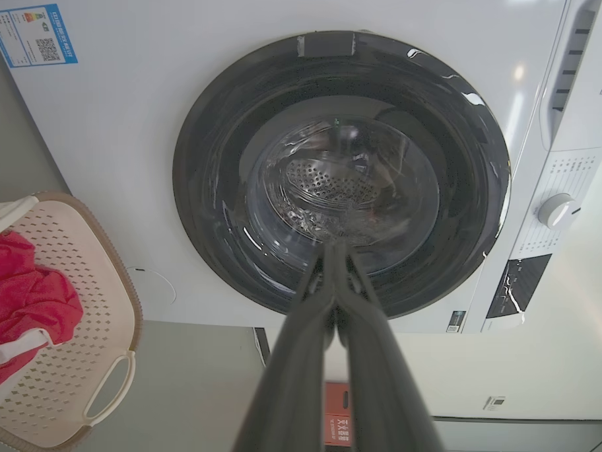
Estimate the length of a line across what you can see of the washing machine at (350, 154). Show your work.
Actual span: about 87.7 cm
Opposite edges: (51, 154), (599, 154)
Apparent span = 599 - 51 = 548 px
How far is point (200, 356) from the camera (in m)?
1.04
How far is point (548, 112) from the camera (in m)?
0.46
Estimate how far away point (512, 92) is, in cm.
43.7
